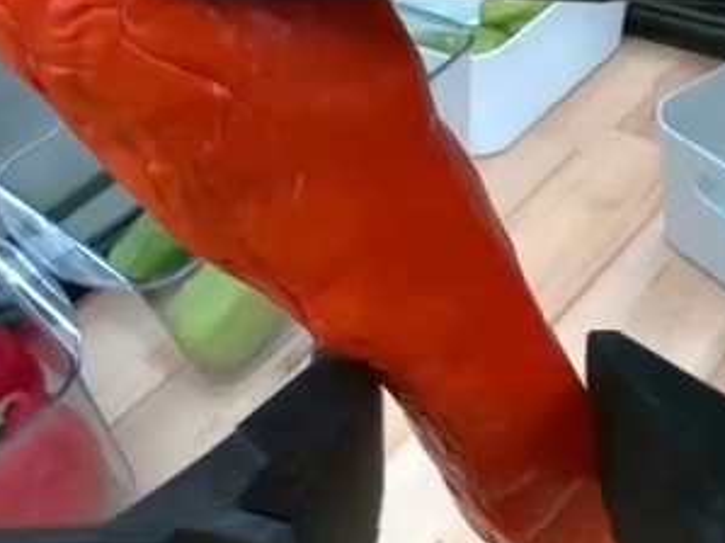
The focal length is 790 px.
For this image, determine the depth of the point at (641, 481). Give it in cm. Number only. 8.4
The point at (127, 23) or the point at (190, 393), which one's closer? point at (127, 23)
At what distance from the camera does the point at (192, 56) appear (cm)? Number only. 7.3
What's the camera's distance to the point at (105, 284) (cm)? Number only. 34.3
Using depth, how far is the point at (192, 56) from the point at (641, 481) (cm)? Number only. 6.4
